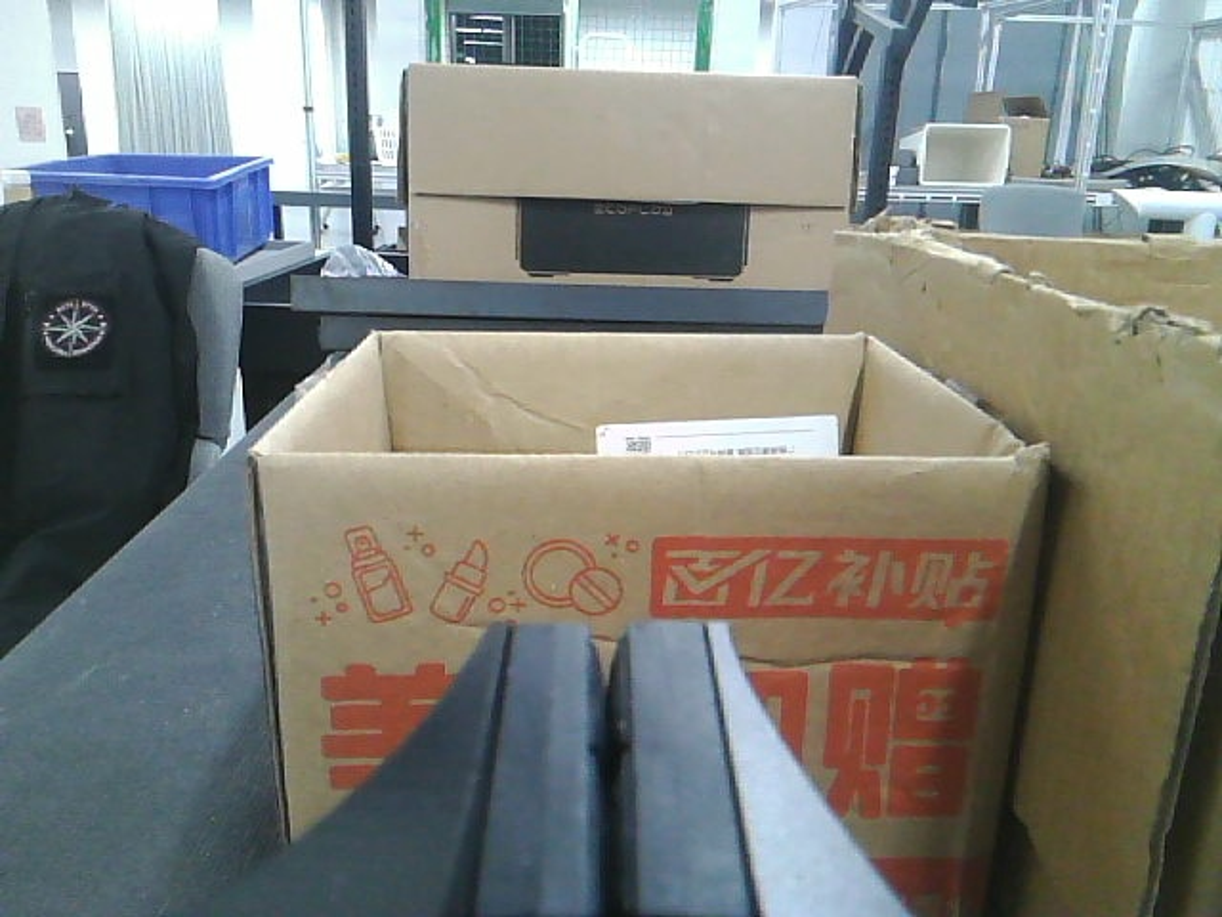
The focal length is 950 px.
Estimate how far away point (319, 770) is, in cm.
25.3
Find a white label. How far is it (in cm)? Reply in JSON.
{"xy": [791, 438], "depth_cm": 34.9}
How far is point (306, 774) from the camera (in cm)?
25.3
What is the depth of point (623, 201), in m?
0.908
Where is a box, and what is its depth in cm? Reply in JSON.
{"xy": [613, 176], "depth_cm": 90.3}
